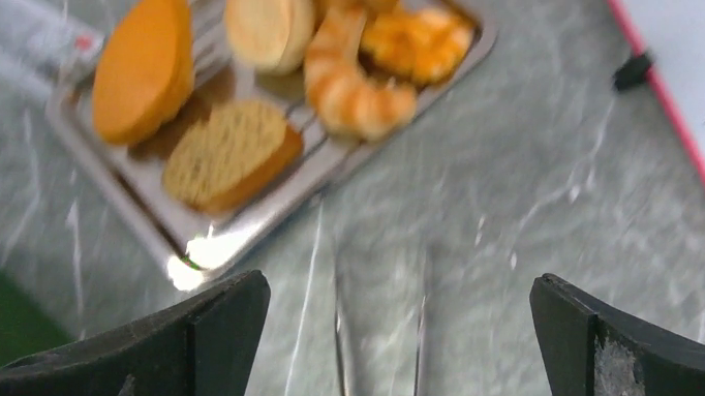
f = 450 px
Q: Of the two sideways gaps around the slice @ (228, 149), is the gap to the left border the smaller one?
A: Yes.
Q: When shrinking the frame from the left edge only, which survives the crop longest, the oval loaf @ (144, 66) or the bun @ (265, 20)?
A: The bun.
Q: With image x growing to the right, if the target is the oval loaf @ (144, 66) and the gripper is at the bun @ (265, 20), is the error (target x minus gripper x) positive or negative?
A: Negative.
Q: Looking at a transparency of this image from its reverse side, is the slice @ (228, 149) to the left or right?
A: Right.
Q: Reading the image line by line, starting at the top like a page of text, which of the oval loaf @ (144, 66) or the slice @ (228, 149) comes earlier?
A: The oval loaf.
